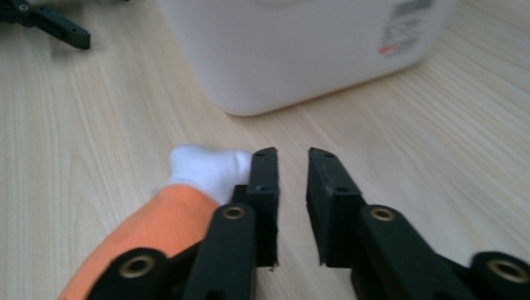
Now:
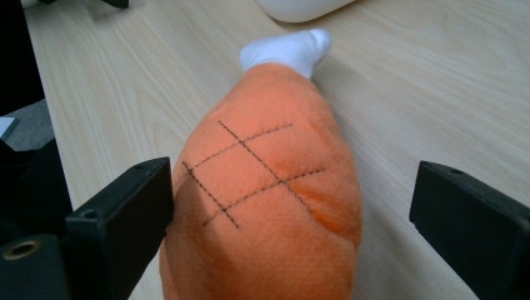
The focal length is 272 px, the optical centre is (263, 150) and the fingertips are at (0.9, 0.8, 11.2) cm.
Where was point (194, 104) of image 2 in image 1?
[123, 184]
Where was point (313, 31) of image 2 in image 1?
[238, 154]
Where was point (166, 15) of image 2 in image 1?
[123, 68]
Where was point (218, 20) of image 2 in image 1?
[170, 88]
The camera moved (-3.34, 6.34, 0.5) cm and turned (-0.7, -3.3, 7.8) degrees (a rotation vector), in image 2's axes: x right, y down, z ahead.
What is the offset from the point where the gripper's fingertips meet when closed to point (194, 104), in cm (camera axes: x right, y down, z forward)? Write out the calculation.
In image 1: (123, 184)
Lens distortion: small
With the camera's turn undone = (123, 184) rotated by (0.7, 3.3, -7.8) degrees = (148, 197)
Disparity in y = 197 - 104 = 93 px
Pixels from centre = 197 - 150 = 47 px
Depth = (focal length * move down - pixels from centre * move ahead) / disparity = (272 * 6.34 - 47 * 0.5) / 93 = (1724.48 - 23.5) / 93 = 1700.98 / 93 = 18.3 cm
Right of the camera = (x - centre x) * depth / focal length = (194 - 263) * 18.3 / 272 = -4.6 cm
Down from the camera = (y - centre y) * depth / focal length = (104 - 150) * 18.3 / 272 = -3.1 cm
From the fingertips = (right, down, depth) - fingertips = (-4.6, -3.1, 18.3) - (0.9, 0.8, 11.2) = (-5.5, -3.9, 7.1) cm
Would the fingertips close on that exact spot? no
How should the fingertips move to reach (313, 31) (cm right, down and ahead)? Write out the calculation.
In image 1: (238, 154)
Lens distortion: small
With the camera's turn undone = (238, 154) rotated by (0.7, 3.3, -7.8) degrees = (254, 153)
Disparity in y = 153 - 31 = 122 px
Pixels from centre = 153 - 150 = 3 px
Depth = (focal length * move down - pixels from centre * move ahead) / disparity = (272 * 6.34 - 3 * 0.5) / 122 = (1724.48 - 1.5) / 122 = 1722.98 / 122 = 14.1 cm
Right of the camera = (x - centre x) * depth / focal length = (313 - 263) * 14.1 / 272 = 2.6 cm
Down from the camera = (y - centre y) * depth / focal length = (31 - 150) * 14.1 / 272 = -6.2 cm
From the fingertips = (right, down, depth) - fingertips = (2.6, -6.2, 14.1) - (0.9, 0.8, 11.2) = (1.7, -7.0, 2.9) cm
Would the fingertips close on that exact spot? no
